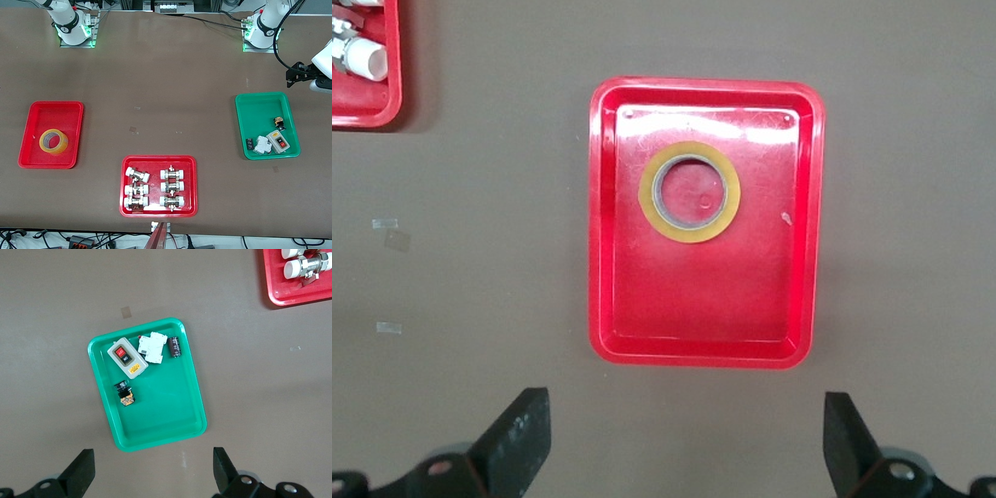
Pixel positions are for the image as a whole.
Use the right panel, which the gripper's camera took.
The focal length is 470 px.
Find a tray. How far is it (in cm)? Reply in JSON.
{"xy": [695, 302], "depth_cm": 57.9}
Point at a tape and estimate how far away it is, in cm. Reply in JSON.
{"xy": [647, 192], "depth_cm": 51.8}
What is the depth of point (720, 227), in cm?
52.1
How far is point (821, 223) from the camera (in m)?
0.569
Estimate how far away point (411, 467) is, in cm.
60.5
